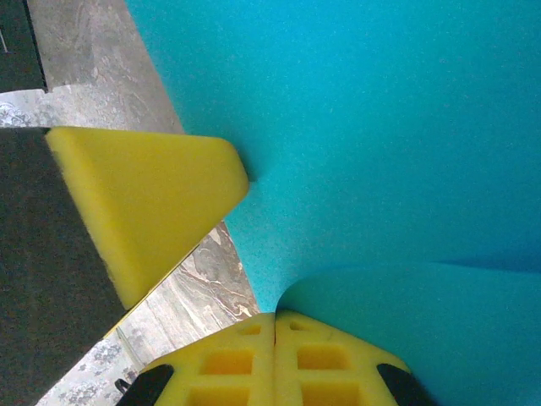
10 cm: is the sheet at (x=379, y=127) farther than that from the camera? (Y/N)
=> N.
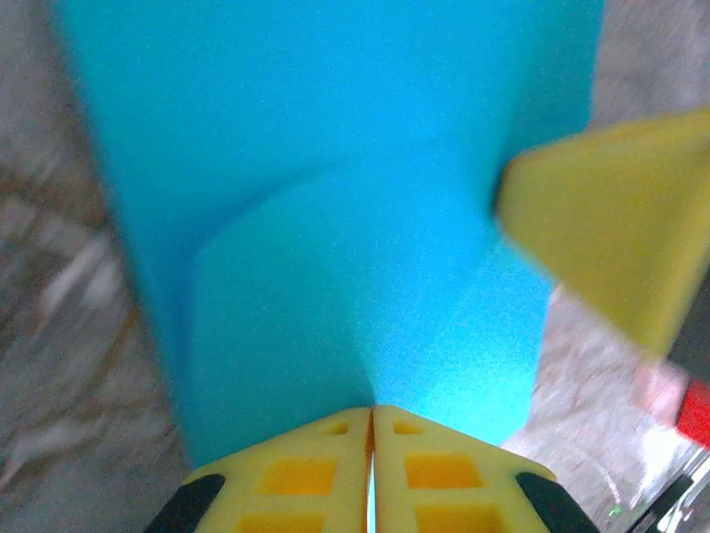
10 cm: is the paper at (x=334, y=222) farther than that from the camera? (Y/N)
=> N.
